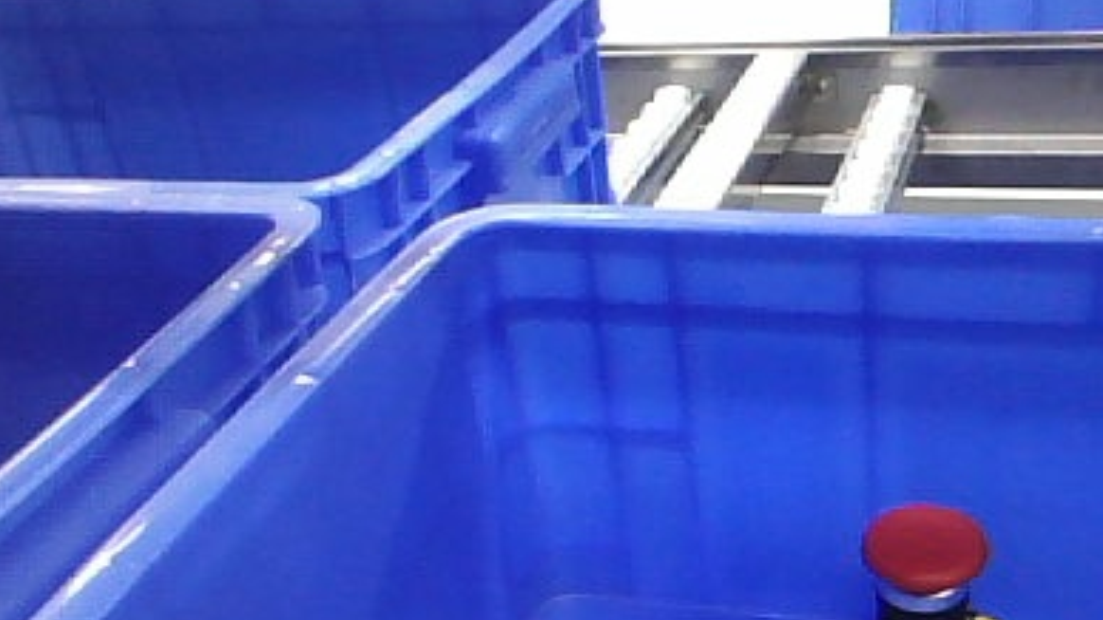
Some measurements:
**How wide do my fingers need to spread to hold the red button? Round it.**
0.04 metres

**How far does the red button lie from the point of view of this shot? Round it.**
0.41 metres

